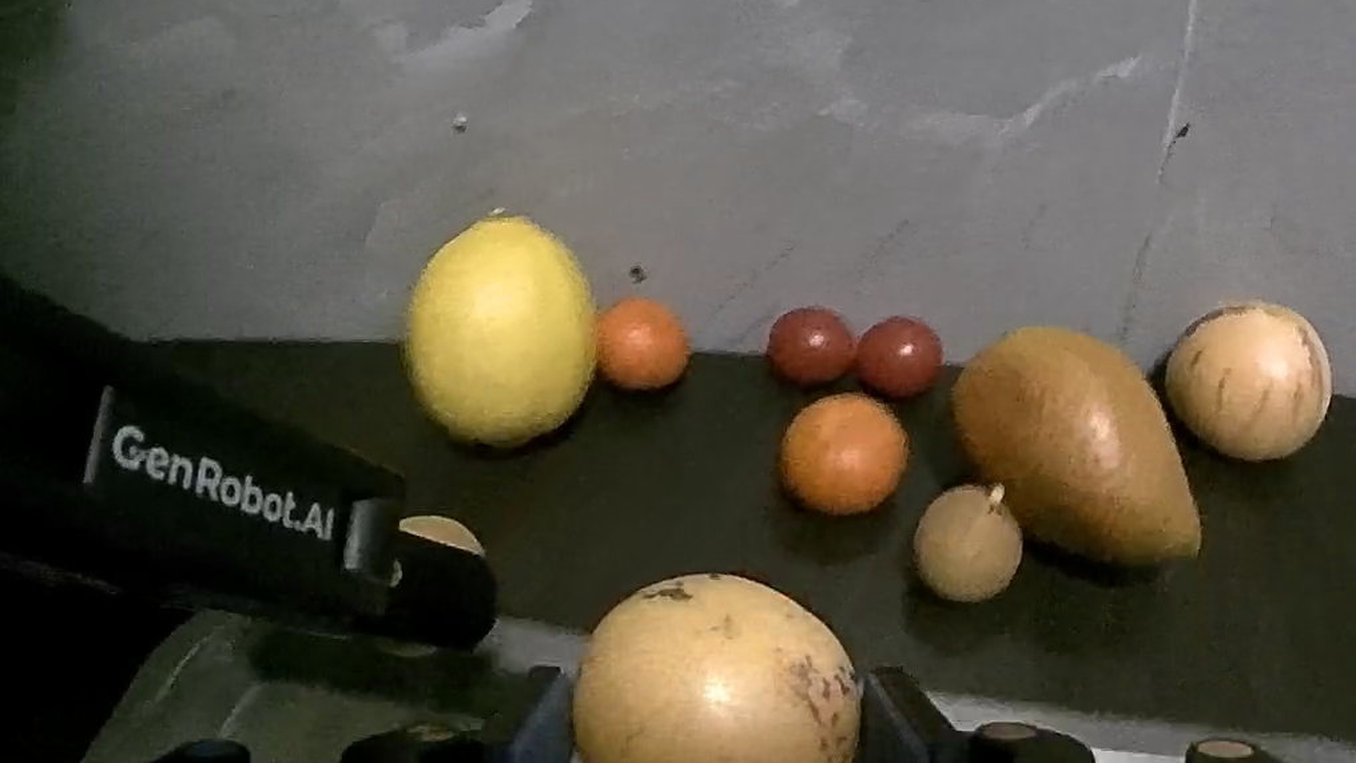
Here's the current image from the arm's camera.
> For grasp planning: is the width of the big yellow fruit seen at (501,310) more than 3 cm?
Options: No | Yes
Yes
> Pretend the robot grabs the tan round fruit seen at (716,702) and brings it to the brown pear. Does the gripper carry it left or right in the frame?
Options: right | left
right
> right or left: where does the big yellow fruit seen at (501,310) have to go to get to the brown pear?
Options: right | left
right
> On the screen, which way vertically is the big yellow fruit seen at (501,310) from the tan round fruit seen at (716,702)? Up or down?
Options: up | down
up
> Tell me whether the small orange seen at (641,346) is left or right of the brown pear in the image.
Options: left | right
left
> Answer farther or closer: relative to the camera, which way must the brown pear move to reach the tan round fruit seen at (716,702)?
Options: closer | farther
closer
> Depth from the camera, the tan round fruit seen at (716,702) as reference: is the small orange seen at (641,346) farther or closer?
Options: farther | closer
farther
